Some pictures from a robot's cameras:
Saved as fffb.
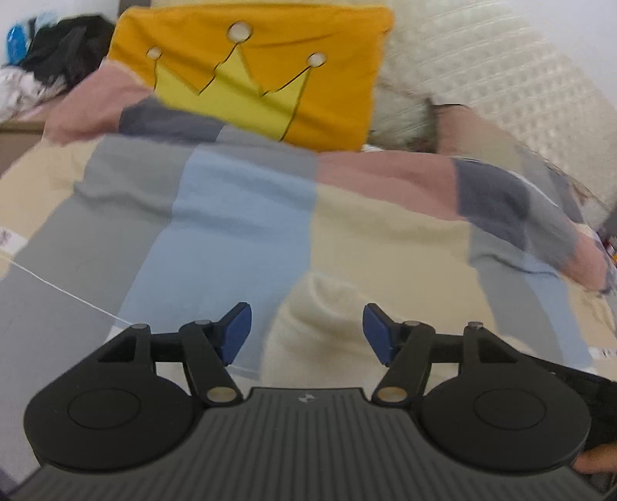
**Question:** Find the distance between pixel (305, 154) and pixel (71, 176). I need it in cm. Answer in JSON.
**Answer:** {"value_cm": 36.4}

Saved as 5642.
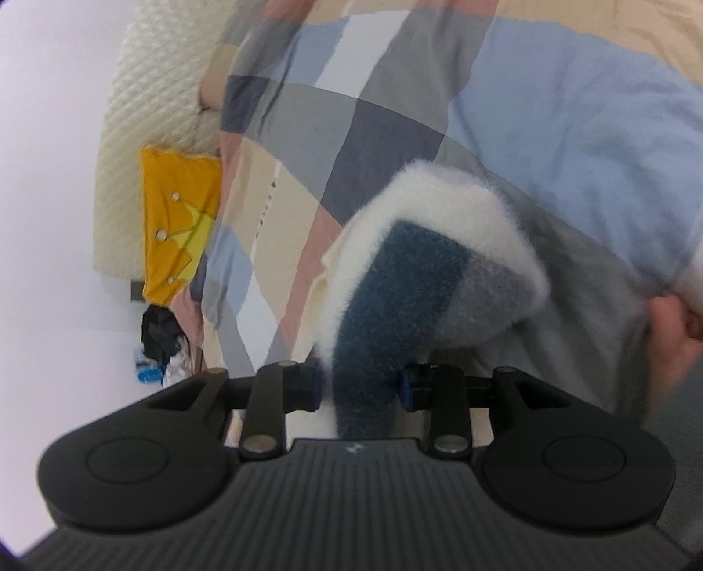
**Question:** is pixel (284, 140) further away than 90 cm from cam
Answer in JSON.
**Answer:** {"value": false}

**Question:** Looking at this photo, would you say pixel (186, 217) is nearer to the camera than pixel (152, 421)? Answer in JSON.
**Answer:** {"value": false}

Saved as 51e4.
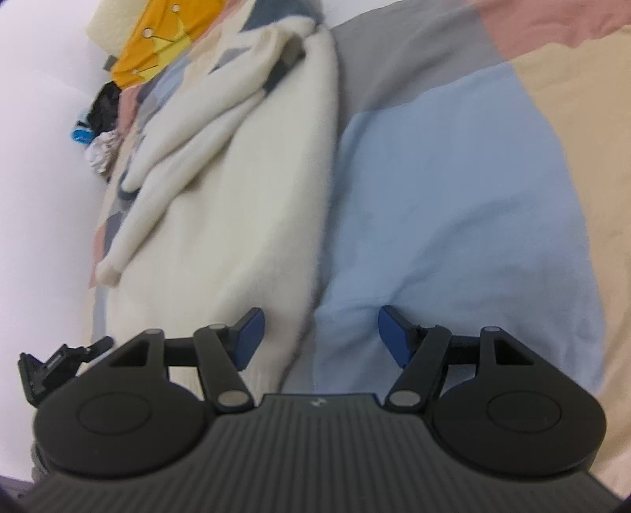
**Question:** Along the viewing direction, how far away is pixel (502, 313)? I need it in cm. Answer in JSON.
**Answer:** {"value_cm": 10.5}

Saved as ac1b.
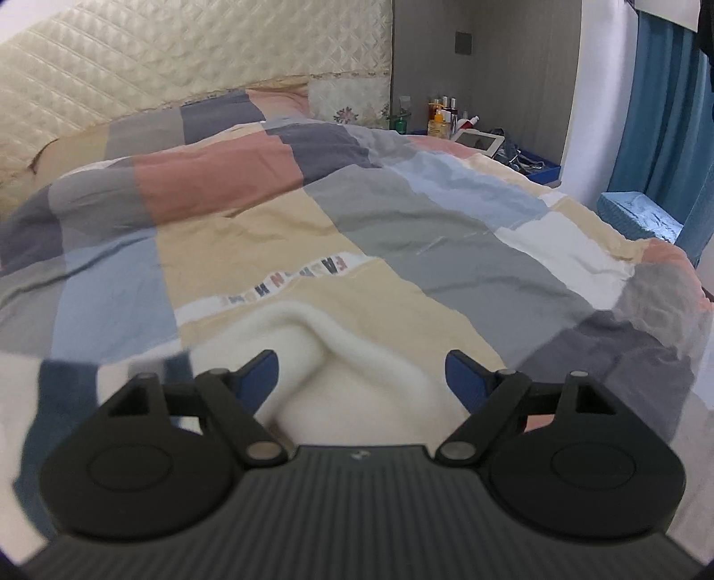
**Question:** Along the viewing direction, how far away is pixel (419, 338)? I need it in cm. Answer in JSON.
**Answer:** {"value_cm": 29.3}

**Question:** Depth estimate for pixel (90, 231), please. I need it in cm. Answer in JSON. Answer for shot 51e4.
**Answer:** {"value_cm": 117.5}

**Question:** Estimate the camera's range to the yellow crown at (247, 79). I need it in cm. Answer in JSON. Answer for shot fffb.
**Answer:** {"value_cm": 48.0}

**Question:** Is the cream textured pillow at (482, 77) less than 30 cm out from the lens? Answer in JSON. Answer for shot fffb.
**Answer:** {"value": false}

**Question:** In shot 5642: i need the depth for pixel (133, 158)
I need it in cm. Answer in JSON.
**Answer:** {"value_cm": 94.2}

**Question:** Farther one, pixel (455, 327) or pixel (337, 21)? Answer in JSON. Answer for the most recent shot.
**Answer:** {"value": "pixel (337, 21)"}

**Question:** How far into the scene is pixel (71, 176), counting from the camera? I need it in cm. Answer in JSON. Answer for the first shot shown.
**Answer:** {"value_cm": 30.3}

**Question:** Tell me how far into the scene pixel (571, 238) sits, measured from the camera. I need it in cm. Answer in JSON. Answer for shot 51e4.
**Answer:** {"value_cm": 8.8}

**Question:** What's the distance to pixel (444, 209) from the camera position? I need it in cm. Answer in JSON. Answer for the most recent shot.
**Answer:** {"value_cm": 47.1}

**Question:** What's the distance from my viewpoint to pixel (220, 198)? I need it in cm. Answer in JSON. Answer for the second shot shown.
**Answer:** {"value_cm": 90.6}

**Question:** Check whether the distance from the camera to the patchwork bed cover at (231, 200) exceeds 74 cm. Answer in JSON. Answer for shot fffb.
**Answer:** {"value": false}

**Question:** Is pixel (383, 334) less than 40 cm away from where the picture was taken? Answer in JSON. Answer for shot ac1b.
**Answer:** {"value": true}

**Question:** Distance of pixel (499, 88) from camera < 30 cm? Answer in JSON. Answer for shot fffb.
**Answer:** {"value": false}

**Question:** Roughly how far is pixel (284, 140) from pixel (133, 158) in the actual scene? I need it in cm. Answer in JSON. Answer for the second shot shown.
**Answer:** {"value_cm": 79.1}

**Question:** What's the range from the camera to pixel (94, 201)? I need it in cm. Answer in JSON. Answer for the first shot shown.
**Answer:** {"value_cm": 29.0}

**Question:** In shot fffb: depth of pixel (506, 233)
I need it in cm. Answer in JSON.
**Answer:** {"value_cm": 43.6}

